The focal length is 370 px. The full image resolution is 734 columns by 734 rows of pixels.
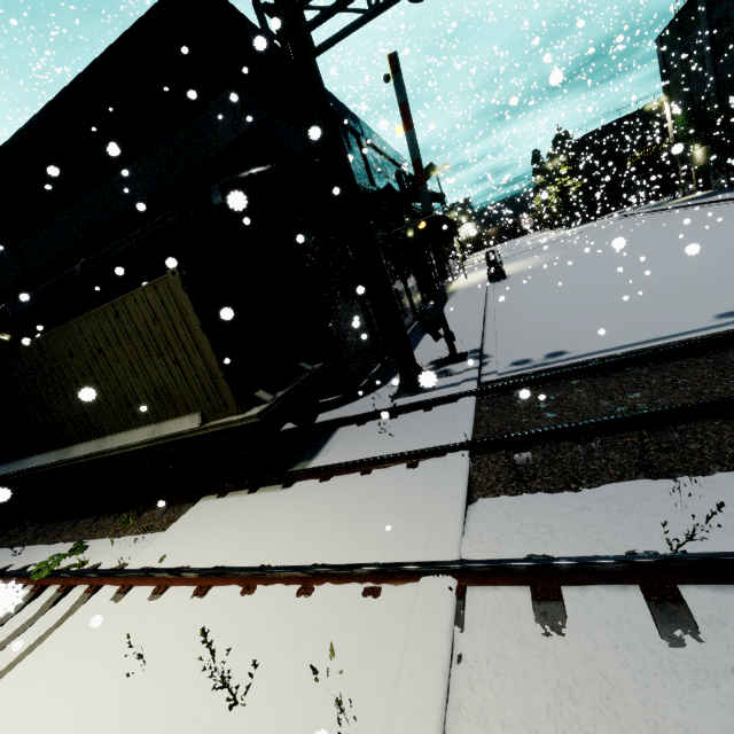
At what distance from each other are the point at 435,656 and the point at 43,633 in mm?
5599

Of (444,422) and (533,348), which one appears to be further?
(533,348)

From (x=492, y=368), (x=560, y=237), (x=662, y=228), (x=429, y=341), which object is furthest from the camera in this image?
(x=560, y=237)

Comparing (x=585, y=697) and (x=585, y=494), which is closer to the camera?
(x=585, y=697)

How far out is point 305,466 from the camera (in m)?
7.06

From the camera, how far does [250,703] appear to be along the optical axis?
3.01 m

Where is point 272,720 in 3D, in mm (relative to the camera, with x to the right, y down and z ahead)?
(-727, 2719, 2820)

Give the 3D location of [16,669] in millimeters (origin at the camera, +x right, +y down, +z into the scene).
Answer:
(-4218, 3638, 4418)

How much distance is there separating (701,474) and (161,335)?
7.84m

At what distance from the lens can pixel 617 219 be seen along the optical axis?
4278cm

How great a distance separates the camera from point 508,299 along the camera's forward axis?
18.0 m

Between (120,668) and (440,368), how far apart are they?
8.35m

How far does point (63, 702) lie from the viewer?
3684 mm

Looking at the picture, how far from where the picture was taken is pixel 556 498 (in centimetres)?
419

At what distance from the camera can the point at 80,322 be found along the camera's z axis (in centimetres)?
706

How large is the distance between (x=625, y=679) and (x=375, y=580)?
211 cm

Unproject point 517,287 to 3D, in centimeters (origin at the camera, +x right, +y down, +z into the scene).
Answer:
(853, -451, 2075)

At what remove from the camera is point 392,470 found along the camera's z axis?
5758 mm

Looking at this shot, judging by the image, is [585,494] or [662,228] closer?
[585,494]

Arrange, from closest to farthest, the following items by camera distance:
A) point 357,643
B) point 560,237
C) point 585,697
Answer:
point 585,697, point 357,643, point 560,237

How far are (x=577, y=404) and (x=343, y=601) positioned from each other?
464 cm

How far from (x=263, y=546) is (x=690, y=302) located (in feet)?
36.1

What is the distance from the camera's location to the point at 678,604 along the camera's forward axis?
264 centimetres
